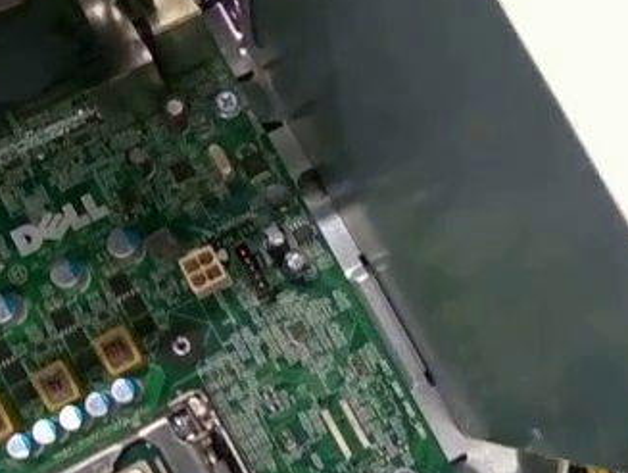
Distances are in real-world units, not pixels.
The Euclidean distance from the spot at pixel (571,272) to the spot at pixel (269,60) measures 140mm.
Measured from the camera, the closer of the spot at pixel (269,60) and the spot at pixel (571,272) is the spot at pixel (571,272).
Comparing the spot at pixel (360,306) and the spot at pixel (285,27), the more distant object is the spot at pixel (360,306).
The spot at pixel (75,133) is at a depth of 226mm.
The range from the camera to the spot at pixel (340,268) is 220mm.
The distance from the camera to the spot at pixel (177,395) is 209mm.
